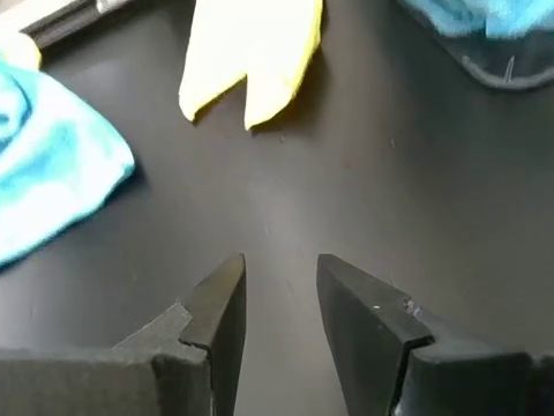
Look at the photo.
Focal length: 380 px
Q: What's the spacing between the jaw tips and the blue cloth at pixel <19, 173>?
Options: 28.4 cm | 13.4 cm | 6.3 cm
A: 28.4 cm
